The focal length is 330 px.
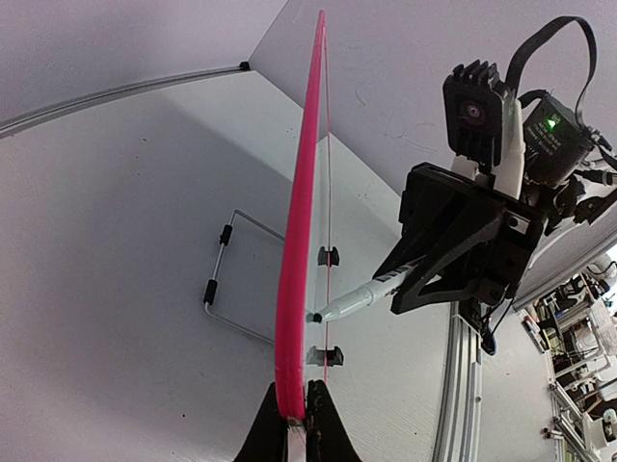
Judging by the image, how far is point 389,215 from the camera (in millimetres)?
704

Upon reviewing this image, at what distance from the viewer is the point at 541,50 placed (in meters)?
0.531

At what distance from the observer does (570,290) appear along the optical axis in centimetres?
300.6

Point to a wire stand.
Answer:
(227, 289)

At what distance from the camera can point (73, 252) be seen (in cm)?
27.3

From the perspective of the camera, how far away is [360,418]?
0.346 metres

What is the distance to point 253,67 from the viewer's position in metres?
0.838

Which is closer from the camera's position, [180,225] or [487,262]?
[487,262]

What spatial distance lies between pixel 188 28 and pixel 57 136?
0.327 meters

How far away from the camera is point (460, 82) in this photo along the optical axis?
5.51 inches

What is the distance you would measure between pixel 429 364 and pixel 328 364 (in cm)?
21.7

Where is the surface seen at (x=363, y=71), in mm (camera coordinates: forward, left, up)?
(733, -155, 376)

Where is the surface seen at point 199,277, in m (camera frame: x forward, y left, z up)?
(0.347, 0.112, -0.058)

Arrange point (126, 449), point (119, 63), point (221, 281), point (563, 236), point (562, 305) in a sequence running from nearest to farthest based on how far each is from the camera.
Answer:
point (126, 449)
point (221, 281)
point (119, 63)
point (563, 236)
point (562, 305)

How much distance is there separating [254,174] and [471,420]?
1.803 feet

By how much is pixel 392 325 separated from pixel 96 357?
41.2 cm

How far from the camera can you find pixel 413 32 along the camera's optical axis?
642 mm

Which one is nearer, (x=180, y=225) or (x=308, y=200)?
(x=308, y=200)
